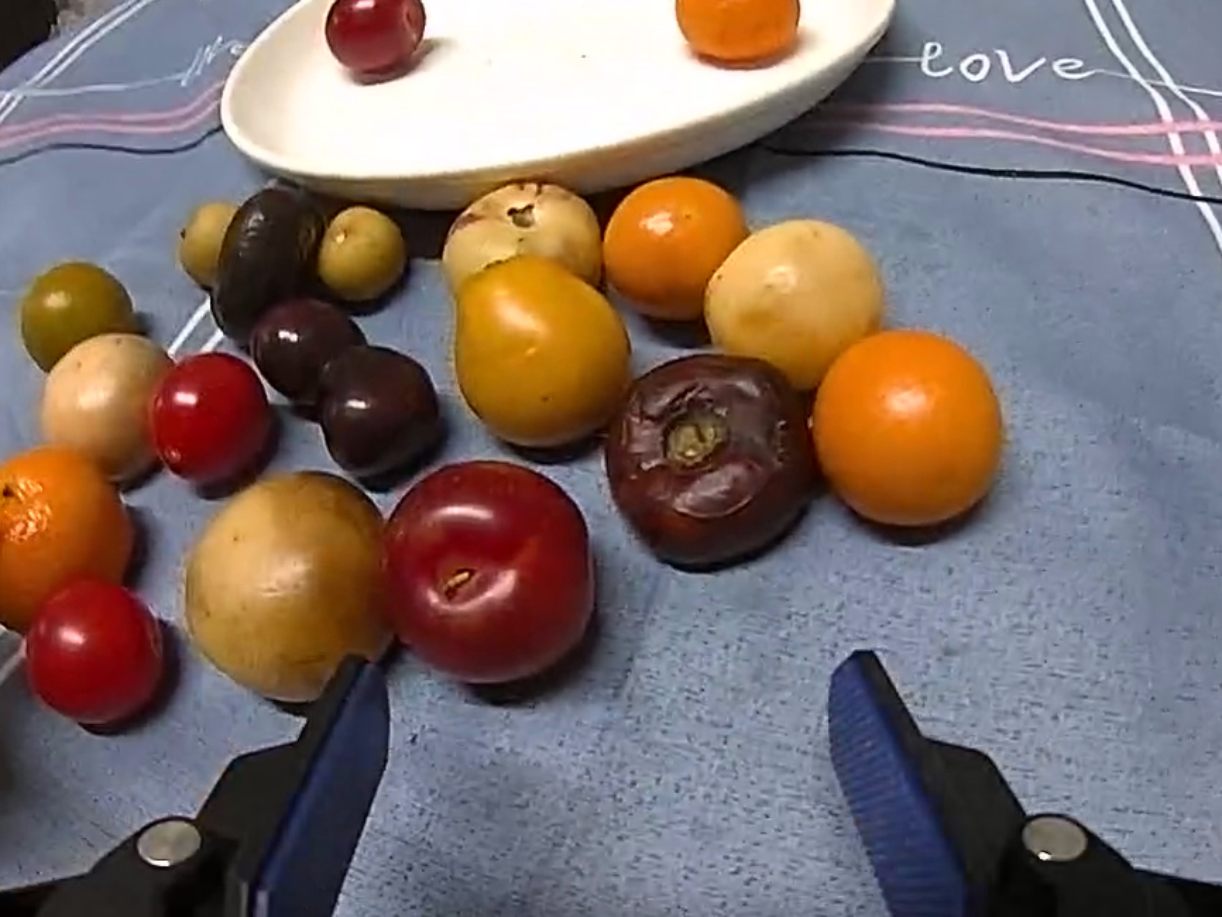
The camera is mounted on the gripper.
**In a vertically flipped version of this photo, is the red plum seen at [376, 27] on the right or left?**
left

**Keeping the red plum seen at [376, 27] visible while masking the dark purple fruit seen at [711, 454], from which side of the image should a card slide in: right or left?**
right

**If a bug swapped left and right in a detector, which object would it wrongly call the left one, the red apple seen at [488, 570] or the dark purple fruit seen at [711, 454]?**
the dark purple fruit

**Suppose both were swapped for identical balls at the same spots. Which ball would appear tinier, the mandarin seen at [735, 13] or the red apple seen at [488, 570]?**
the mandarin

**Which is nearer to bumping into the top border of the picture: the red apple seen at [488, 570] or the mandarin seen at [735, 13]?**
the mandarin

